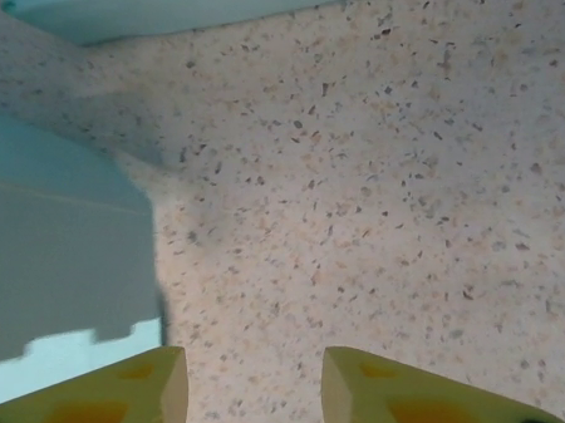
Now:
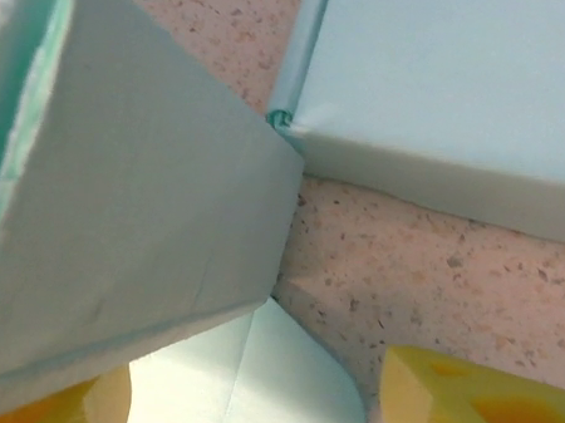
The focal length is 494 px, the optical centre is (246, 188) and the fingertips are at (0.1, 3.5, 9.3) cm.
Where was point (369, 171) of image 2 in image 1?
[93, 21]
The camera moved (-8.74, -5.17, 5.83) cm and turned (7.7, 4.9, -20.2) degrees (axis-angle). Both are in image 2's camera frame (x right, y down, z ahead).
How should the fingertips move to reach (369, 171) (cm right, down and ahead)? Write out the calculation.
Match in image 1: (93, 21)
Lens distortion: small
Without the rotation = (93, 21) rotated by (-7.7, -4.9, 20.2) degrees = (109, 39)
Disparity in x = 109 - 369 = -260 px
Pixels from centre = 109 - 246 = -137 px
Depth = (focal length * move right - pixels from centre * move ahead) / disparity = (494 * (-8.74) - (-137) * 5.83) / (-260) = (-4317.56 - (-798.71)) / (-260) = -3518.85 / (-260) = 13.5 cm
Right of the camera = (x - centre x) * depth / focal length = (369 - 246) * 13.5 / 494 = 3.4 cm
Down from the camera = (y - centre y) * depth / focal length = (171 - 188) * 13.5 / 494 = -0.5 cm
Offset = (right, down, depth) - fingertips = (3.4, -0.5, 13.5) - (0.1, 3.5, 9.3) = (3.3, -4.0, 4.2) cm
Would closing now pinch that exact spot? no
